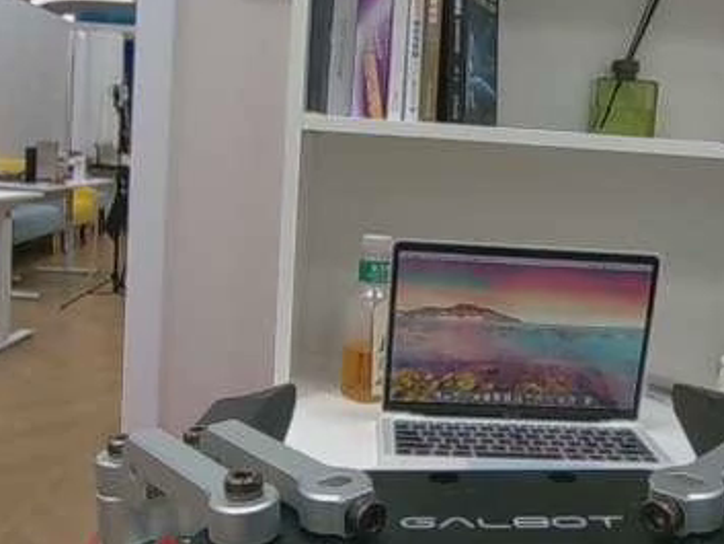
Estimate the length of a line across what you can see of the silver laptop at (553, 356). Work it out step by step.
True size ≈ 28.3 cm
Edge pixels: (387, 354), (644, 358)
Size in pixels = √((644 - 387)² + (358 - 354)²) = 257 px
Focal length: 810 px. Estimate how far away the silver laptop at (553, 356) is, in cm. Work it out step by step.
Distance from the camera = focal length · true size / size in pixels = 810 · 28.3 / 257 = 89.2 cm
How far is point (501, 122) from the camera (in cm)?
115.6
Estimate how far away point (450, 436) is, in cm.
83.9
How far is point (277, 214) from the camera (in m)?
1.156
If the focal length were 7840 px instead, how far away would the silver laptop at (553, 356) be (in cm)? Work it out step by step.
Distance from the camera = focal length · true size / size in pixels = 7840 · 28.3 / 257 = 863.3 cm
